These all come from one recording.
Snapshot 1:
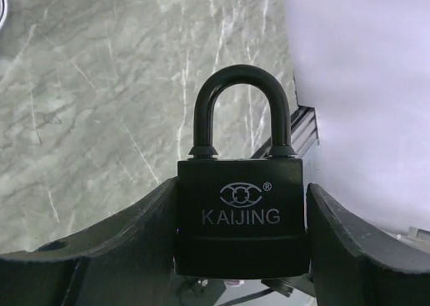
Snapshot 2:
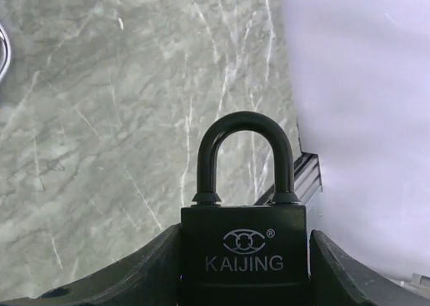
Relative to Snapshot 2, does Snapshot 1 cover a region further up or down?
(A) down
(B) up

(A)

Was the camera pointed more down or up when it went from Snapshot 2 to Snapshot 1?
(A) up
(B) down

(B)

